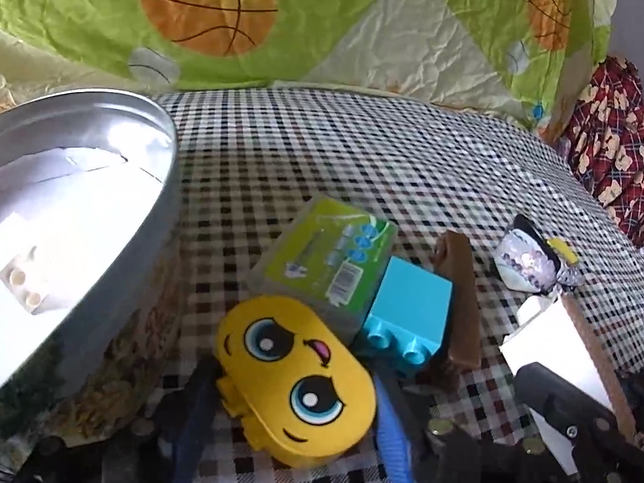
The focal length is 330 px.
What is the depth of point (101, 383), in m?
0.085
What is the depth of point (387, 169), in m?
0.265
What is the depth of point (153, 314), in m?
0.109
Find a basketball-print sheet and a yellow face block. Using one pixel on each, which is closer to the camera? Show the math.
Basketball-print sheet: pixel (235, 24), depth ≈ 28.7 cm
Yellow face block: pixel (292, 377), depth ≈ 10.2 cm
Depths: 10.2 < 28.7
Closer to the camera: yellow face block
